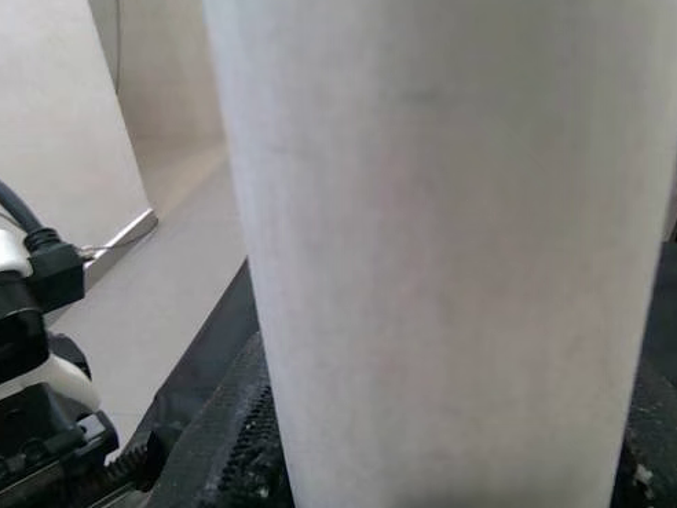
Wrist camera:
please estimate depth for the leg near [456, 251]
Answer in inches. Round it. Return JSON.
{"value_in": 2}
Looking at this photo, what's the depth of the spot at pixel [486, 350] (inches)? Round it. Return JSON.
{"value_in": 2}
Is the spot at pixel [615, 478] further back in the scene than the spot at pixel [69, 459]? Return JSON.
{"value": false}
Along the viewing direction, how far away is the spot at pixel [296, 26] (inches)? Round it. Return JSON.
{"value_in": 2}
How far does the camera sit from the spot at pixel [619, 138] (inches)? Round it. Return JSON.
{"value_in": 2}
